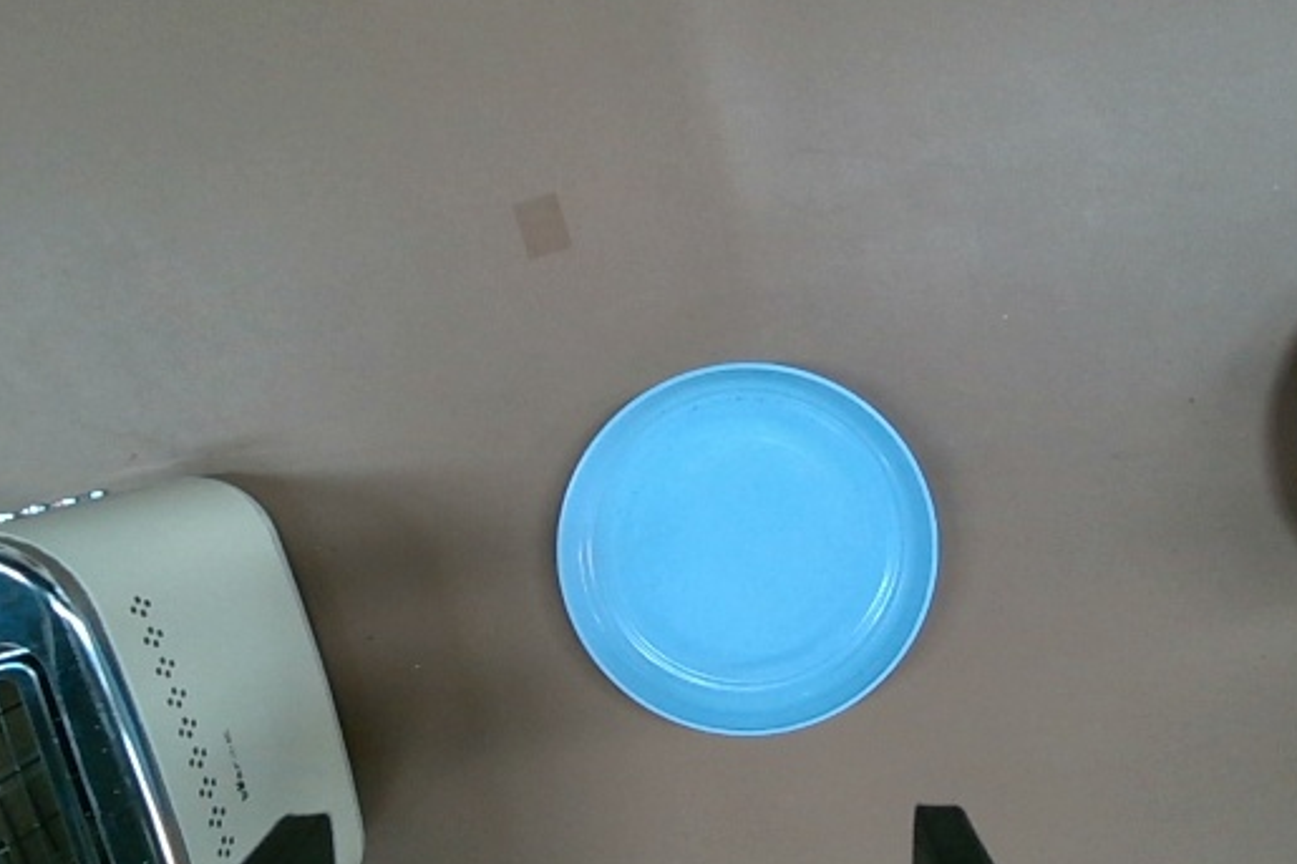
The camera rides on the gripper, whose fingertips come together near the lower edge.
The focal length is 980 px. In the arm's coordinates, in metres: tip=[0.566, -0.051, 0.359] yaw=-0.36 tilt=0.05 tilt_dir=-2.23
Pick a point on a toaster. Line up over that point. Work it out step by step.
Toaster: at (159, 678)
Going straight down, the gripper lands at: (684, 488)
Gap right in the picture ≈ -0.205 m
Gap up in the picture ≈ -0.048 m
Picture right, in the arm's axes = (cos(yaw), sin(yaw)) = (cos(-0.36), sin(-0.36)) = (0.936, -0.352)
Picture up, in the arm's axes = (-sin(yaw), cos(yaw)) = (0.352, 0.936)
Move = gap right * picture right + gap up * picture up = -0.205 * (0.936, -0.352) + (-0.048) * (0.352, 0.936) = (-0.209, 0.027) m
Goal = tip + move = (0.566, -0.051) + (-0.209, 0.027) = (0.357, -0.024) m
Distance to move = sqrt((-0.209)^2 + 0.027^2) = 0.211 m
Lined up before moving (within 0.02 m)? 0.211 >= 0.02, so no
